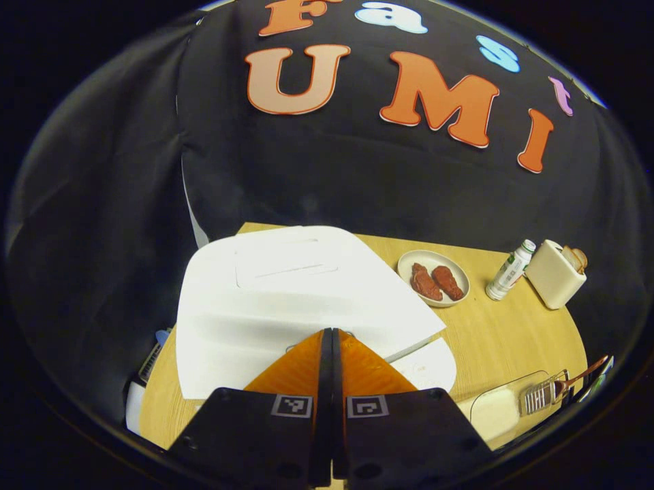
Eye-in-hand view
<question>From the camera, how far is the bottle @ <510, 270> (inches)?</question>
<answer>14.7 inches</answer>
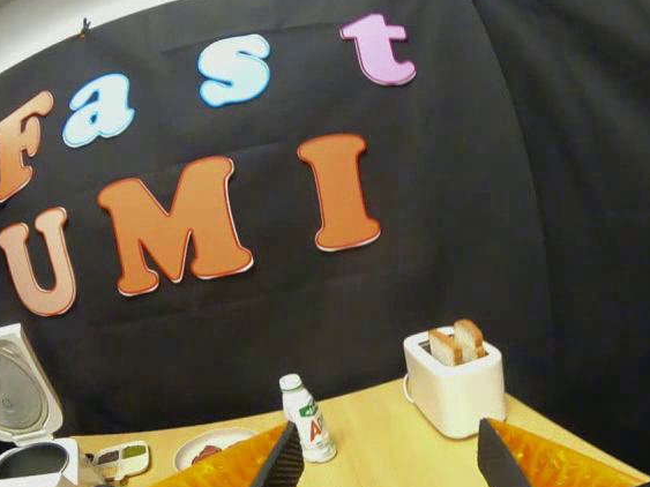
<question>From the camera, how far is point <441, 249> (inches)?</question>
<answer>35.8 inches</answer>
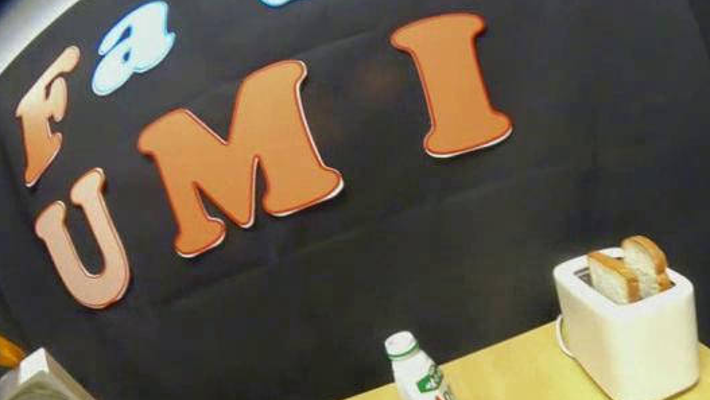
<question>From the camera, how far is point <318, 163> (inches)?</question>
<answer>30.8 inches</answer>
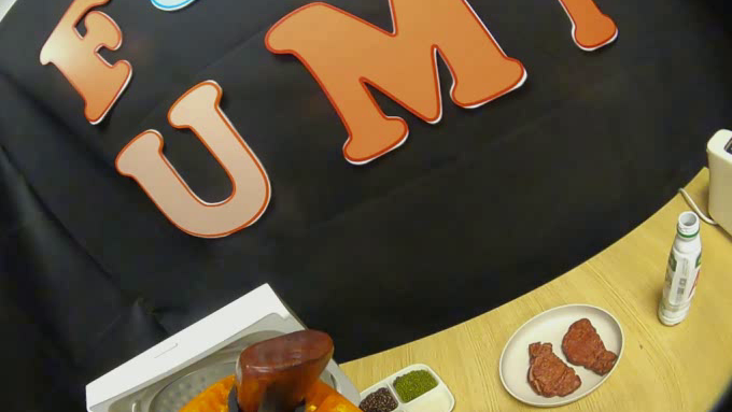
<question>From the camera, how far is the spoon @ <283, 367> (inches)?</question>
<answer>3.7 inches</answer>
